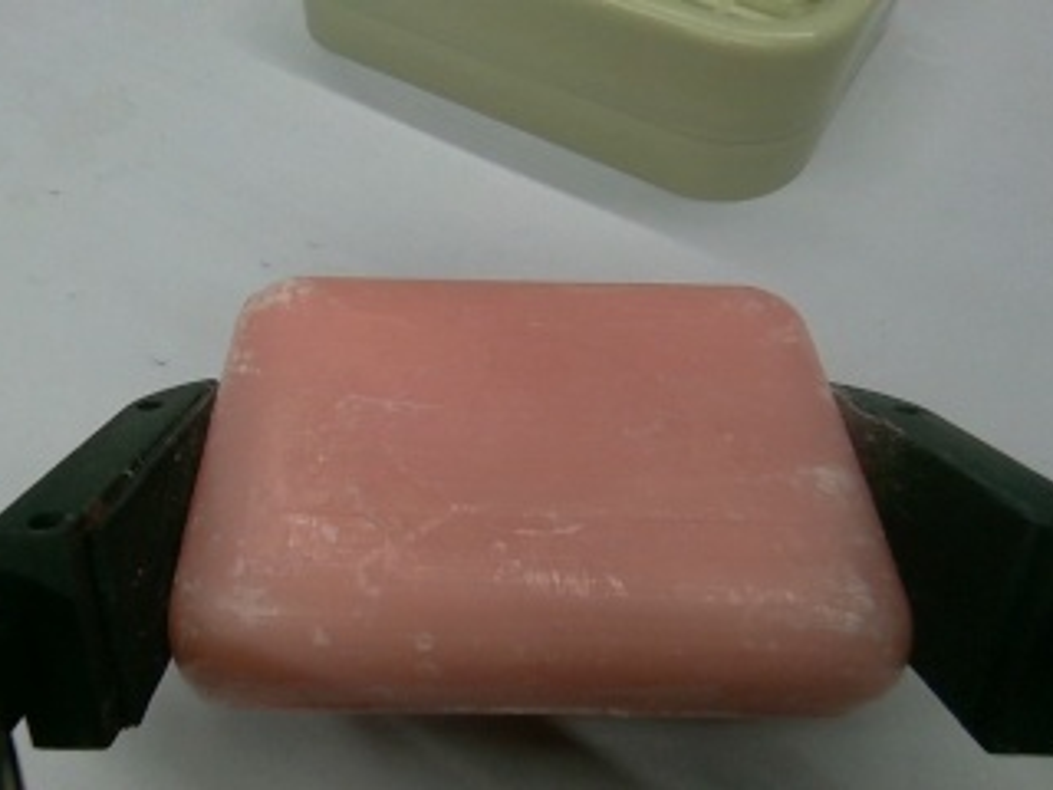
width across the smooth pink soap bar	47 millimetres
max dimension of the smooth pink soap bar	69 millimetres
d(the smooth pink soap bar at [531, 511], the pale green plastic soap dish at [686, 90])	91 millimetres
